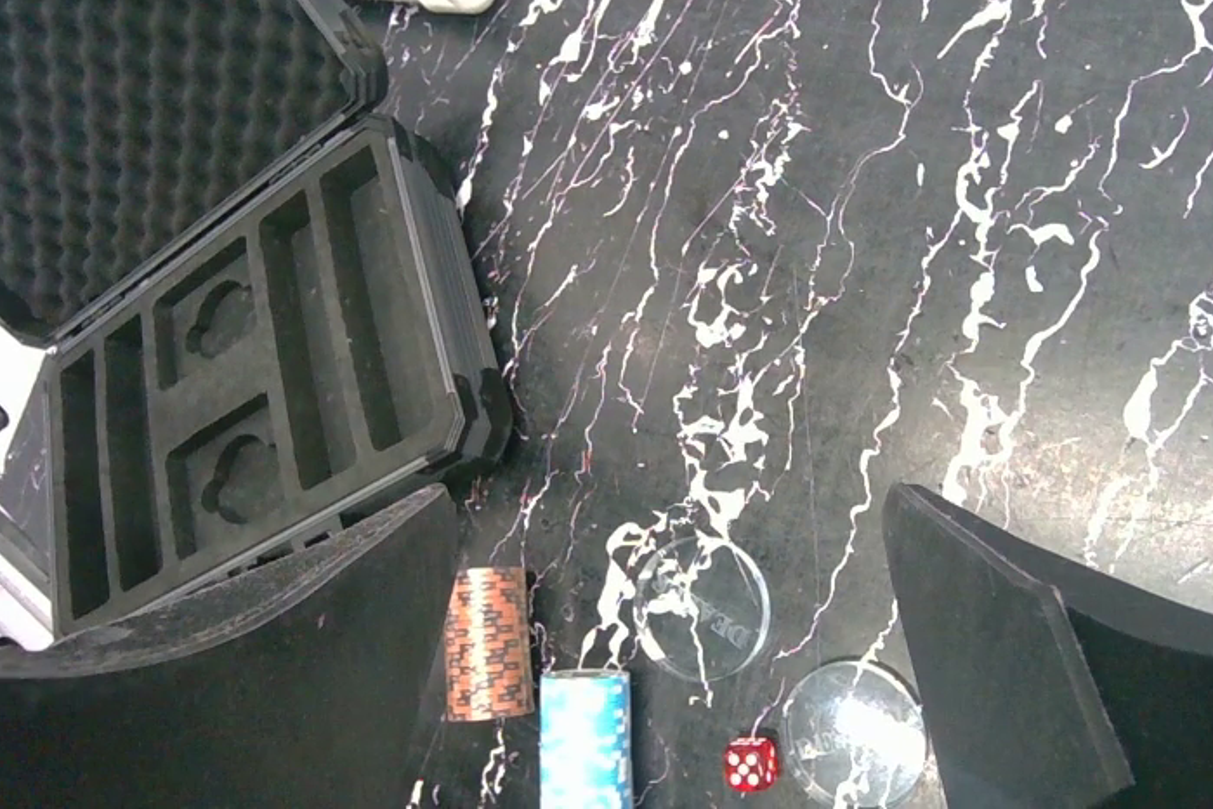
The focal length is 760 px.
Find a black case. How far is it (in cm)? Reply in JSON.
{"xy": [202, 223], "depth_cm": 46.4}
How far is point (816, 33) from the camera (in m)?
0.37
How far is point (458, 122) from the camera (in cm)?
46.3
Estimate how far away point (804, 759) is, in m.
0.31
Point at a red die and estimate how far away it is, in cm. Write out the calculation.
Position in the image: (754, 769)
Opposite edges: (724, 763), (780, 763)
Apparent size = 780 - 724 = 56 px
Physical size ≈ 2.3 cm
Depth = focal length * physical size / apparent size = 760 * 2.3 / 56 = 31.2 cm
